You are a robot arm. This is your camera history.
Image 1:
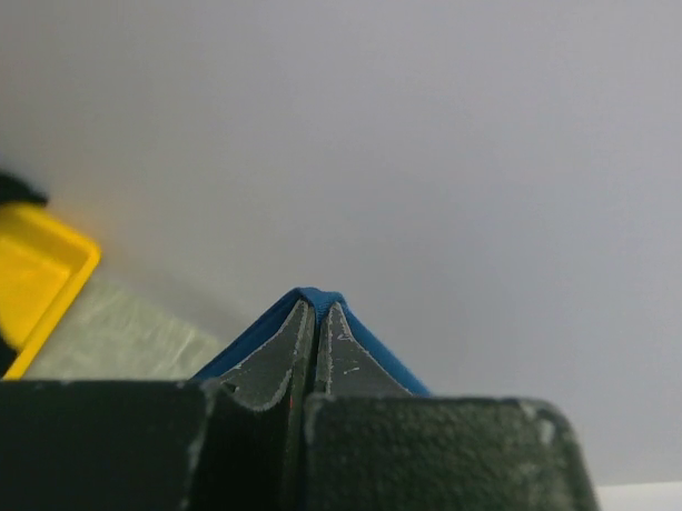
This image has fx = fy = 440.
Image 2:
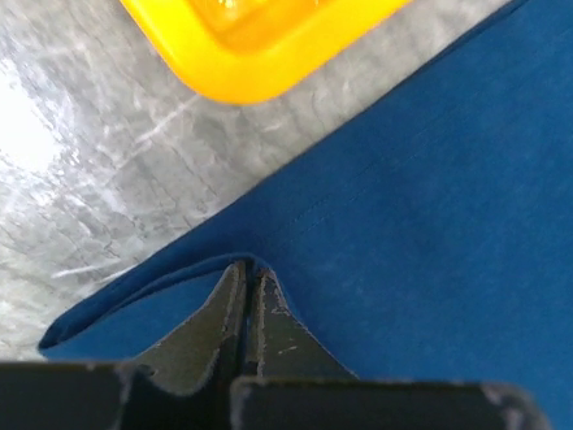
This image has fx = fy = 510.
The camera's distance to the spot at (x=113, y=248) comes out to 18.5cm.
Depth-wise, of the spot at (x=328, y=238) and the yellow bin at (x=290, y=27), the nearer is the yellow bin at (x=290, y=27).
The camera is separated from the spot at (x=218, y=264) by 19.3cm.
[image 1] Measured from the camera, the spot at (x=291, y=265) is 49.2cm away.
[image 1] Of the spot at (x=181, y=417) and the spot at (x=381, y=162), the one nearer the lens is the spot at (x=181, y=417).
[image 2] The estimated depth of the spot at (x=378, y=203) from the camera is 20.2cm.
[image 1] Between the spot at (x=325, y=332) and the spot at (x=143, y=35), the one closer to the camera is the spot at (x=325, y=332).
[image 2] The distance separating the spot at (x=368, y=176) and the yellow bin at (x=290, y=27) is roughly 9.2cm.
